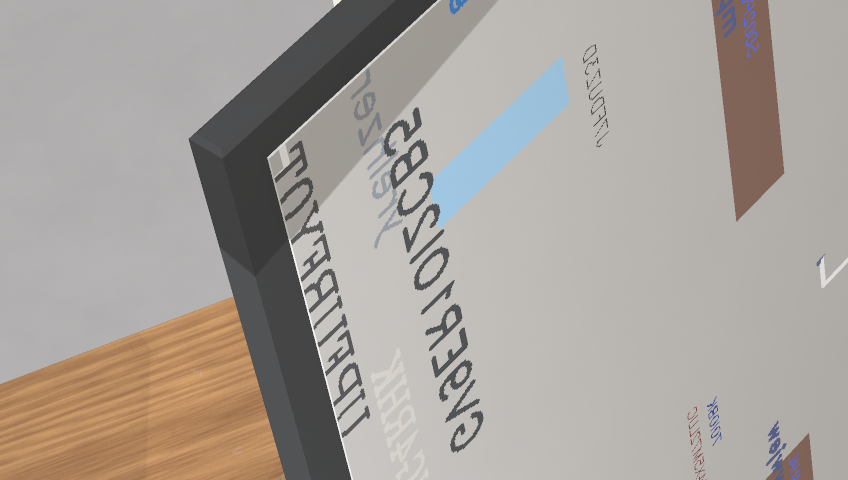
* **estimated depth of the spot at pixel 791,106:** 28.5in
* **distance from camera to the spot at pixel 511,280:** 26.3in
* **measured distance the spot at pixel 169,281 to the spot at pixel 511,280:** 60.1in
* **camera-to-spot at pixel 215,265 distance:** 86.1in
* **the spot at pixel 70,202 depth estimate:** 88.2in
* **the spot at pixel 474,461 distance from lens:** 27.1in
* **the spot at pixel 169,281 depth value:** 86.0in
